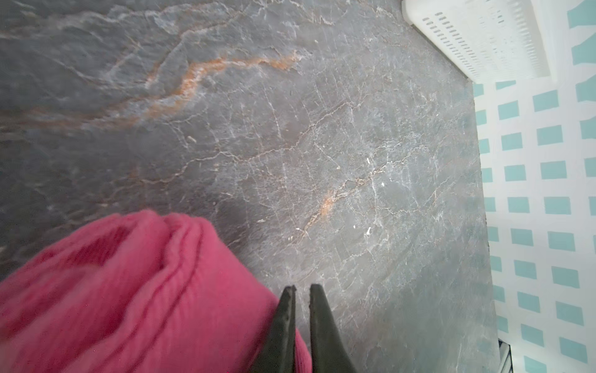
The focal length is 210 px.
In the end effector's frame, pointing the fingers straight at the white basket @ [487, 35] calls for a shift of 9.1 inches to the right and 4.8 inches up.
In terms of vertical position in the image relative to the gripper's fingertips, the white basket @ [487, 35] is further up.
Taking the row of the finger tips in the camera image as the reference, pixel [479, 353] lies below it.
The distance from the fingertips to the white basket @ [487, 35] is 14.1 inches.
